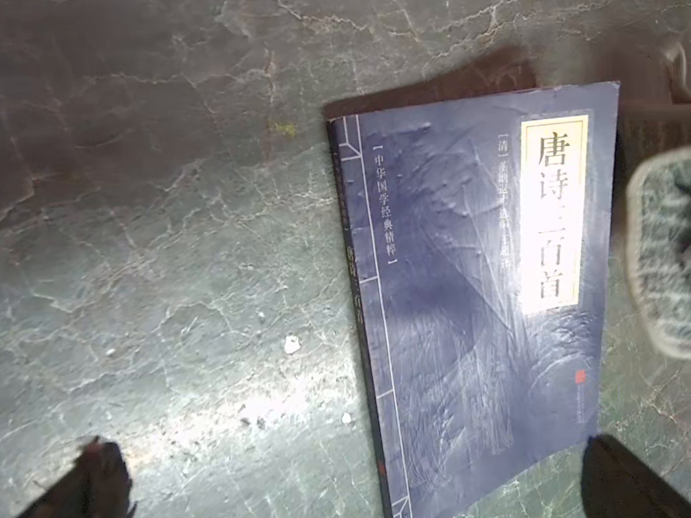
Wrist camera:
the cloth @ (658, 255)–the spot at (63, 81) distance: 11 inches
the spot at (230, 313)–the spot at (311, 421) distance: 2 inches
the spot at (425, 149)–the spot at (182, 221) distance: 4 inches
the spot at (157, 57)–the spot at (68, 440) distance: 5 inches
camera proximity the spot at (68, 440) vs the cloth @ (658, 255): the spot at (68, 440)
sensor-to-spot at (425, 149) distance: 8 inches
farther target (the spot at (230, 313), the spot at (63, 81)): the spot at (230, 313)
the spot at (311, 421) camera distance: 8 inches
